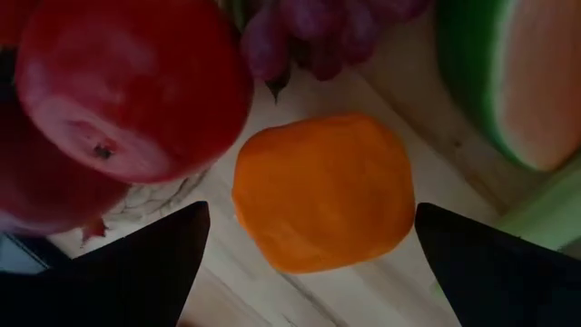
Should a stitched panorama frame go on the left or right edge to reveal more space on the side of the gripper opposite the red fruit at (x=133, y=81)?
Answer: right
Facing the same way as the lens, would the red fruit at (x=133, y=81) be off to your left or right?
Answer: left
